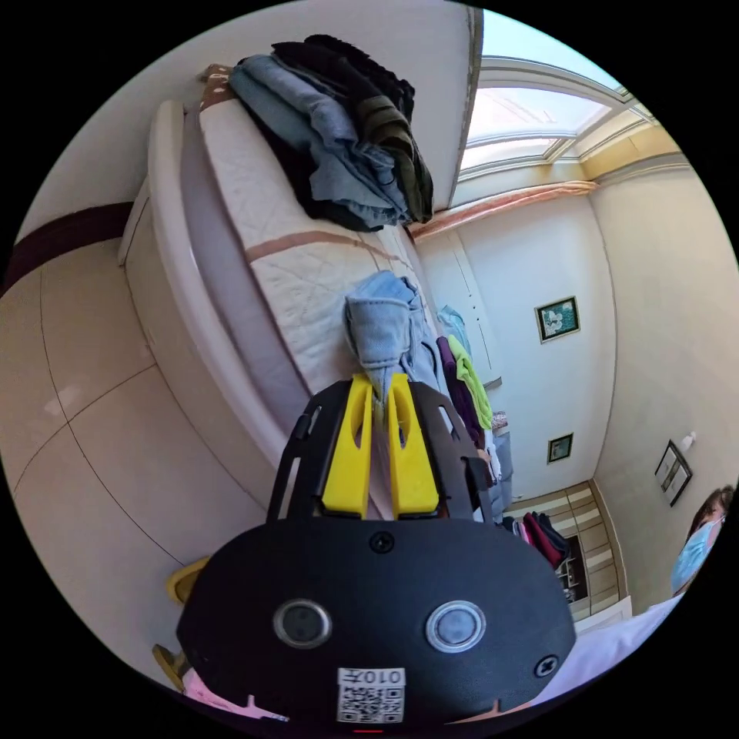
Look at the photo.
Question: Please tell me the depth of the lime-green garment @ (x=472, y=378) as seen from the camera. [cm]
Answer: 84.0 centimeters

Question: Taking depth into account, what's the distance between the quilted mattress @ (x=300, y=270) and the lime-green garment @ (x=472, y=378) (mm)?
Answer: 814 millimeters

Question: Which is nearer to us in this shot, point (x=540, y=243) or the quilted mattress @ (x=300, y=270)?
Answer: The quilted mattress @ (x=300, y=270)

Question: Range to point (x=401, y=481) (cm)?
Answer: 6.9 centimeters

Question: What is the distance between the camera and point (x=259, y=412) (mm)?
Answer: 233 millimeters

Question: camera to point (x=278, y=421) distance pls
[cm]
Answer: 23.9 centimeters

